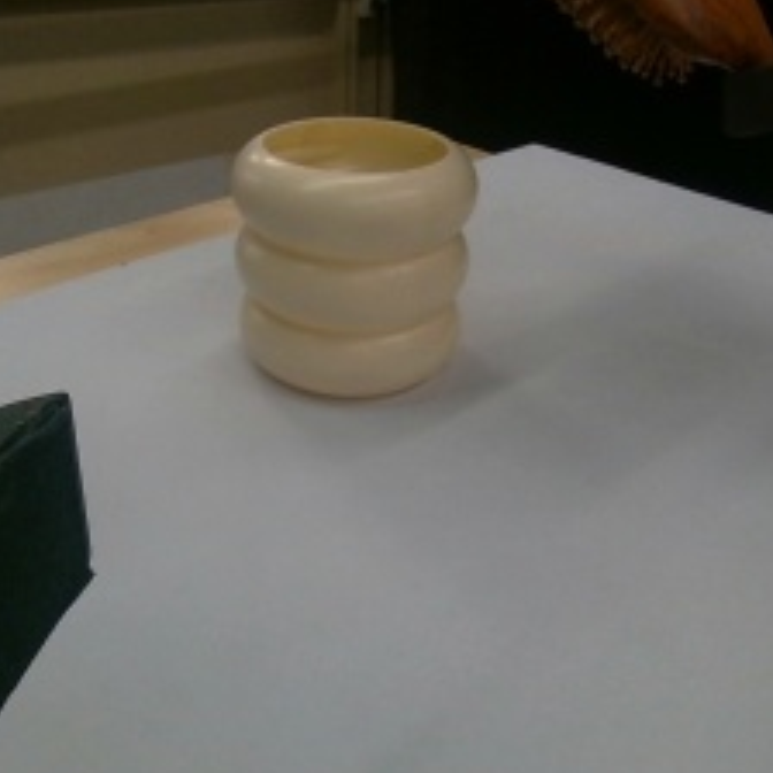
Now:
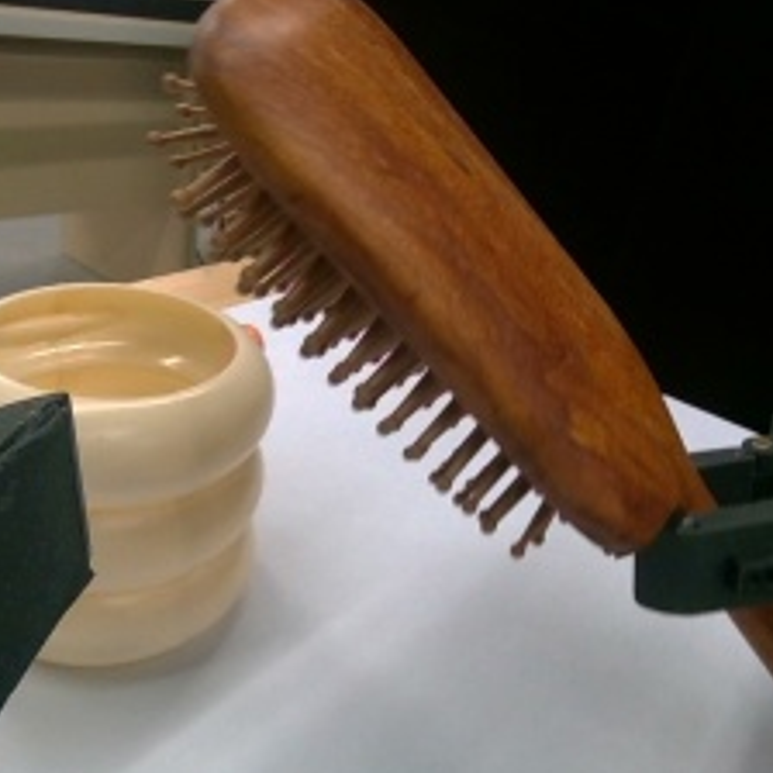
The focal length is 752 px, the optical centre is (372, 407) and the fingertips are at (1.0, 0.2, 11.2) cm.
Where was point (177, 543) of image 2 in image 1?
[404, 299]
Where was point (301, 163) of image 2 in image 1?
out of view
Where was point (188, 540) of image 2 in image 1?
[413, 294]
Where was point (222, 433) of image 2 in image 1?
[440, 206]
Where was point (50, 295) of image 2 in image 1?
[298, 130]
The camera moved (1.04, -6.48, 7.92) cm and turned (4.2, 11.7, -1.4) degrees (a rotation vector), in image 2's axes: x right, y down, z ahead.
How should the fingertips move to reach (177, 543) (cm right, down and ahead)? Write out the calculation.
Same point in image 1: (404, 299)
Lens distortion: small
Without the rotation = (404, 299) rotated by (-4.2, -11.7, 1.4) degrees = (252, 353)
Parallax in y = 353 − 543 = -190 px
Pixels from centre = 353 − 407 = -54 px
Depth = (focal length × move down − pixels from centre × move ahead) / parallax = (752 × (-6.48) − (-54) × 7.92) / (-190) = (-4872.96 − (-427.68)) / (-190) = -4445.28 / (-190) = 23.4 cm
Right of the camera = (x − centre x) × depth / focal length = (177 − 372) × 23.4 / 752 = -6.1 cm
Down from the camera = (y − centre y) × depth / focal length = (543 − 407) × 23.4 / 752 = 4.2 cm
From the fingertips = (right, down, depth) − fingertips = (-6.1, 4.2, 23.4) − (1.0, 0.2, 11.2) = (-7.1, 4.0, 12.2) cm
Between the fingers? no
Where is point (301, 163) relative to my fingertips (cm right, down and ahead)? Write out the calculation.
Same point in image 1: out of view, so can't triangulate
Estimated depth ≈ 12.7 cm
Right of the camera = (x − centre x) × depth / focal length = (301 − 372) × 12.7 / 752 = -1.2 cm
Down from the camera = (y − centre y) × depth / focal length = (163 − 407) × 12.7 / 752 = -4.1 cm
From the fingertips = (right, down, depth) − fingertips = (-1.2, -4.1, 12.7) − (1.0, 0.2, 11.2) = (-2.2, -4.3, 1.5) cm
Between the fingers? no
